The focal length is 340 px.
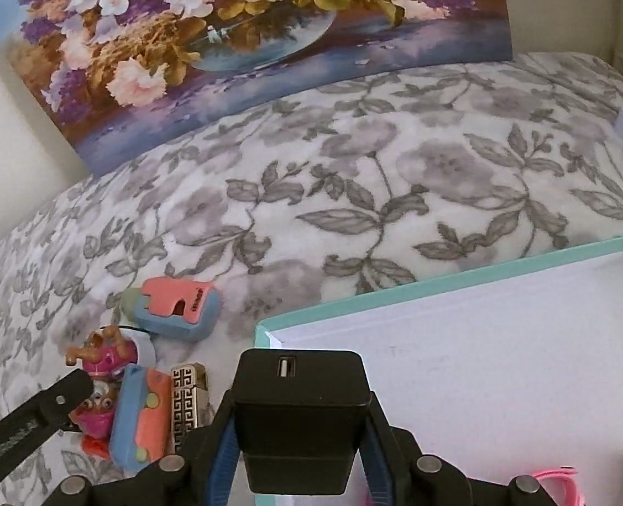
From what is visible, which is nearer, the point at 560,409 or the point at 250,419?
the point at 250,419

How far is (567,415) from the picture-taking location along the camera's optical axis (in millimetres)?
127

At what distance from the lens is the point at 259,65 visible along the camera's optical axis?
13.48 inches

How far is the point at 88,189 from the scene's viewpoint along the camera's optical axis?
1.419ft

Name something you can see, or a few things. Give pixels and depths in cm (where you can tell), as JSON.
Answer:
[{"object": "flower painting", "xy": [246, 15]}, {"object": "teal box", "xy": [500, 274], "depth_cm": 16.3}, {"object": "black USB charger", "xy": [301, 418], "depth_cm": 8.8}, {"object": "patterned metal case", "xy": [190, 401], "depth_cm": 18.4}]

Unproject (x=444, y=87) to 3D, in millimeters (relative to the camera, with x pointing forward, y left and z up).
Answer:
(304, -136, 177)

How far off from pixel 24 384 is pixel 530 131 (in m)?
0.578

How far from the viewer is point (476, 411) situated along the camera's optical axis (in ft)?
0.479

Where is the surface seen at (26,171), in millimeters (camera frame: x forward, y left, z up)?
(468, 533, 186)

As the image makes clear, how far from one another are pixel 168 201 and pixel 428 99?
27.7 centimetres

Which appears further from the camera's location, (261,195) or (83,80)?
(83,80)

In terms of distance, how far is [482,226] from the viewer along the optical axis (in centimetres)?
20.7

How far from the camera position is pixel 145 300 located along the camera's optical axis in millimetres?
236

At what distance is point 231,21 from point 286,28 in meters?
0.060

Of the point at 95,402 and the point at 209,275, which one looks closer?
the point at 95,402

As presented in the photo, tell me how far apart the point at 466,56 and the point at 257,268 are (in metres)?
0.337

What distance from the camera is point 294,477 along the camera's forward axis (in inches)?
3.88

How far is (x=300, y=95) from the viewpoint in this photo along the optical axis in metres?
0.361
